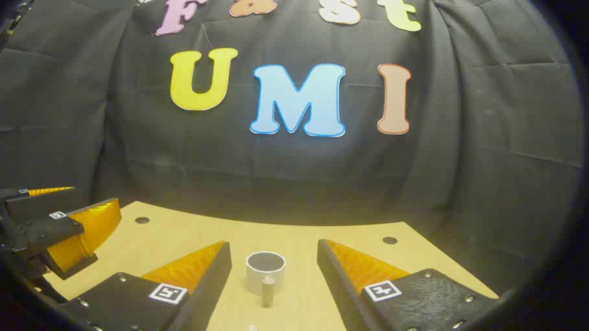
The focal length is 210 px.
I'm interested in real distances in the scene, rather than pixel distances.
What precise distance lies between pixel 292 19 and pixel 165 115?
725 millimetres

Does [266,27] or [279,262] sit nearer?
[279,262]

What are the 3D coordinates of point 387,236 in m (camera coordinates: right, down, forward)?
(0.336, 0.293, 0.657)

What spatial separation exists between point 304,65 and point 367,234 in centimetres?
74.5

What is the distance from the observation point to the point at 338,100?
0.719 m

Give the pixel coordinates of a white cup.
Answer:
(265, 271)

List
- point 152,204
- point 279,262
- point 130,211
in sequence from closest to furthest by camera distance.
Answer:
1. point 279,262
2. point 130,211
3. point 152,204

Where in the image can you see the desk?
[314, 309]

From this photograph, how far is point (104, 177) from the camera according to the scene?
0.749m

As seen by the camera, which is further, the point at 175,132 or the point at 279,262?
the point at 175,132

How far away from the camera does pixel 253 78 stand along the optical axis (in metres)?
0.718

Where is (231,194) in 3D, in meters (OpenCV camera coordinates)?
(-0.244, 0.131, 0.787)

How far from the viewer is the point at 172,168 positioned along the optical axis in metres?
0.760

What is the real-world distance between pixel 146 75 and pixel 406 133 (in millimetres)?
1163

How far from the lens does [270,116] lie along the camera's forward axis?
0.737 metres

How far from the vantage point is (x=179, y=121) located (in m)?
0.732

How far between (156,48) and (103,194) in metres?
0.915

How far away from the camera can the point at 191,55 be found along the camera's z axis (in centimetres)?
68.8

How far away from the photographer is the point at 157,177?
761 millimetres
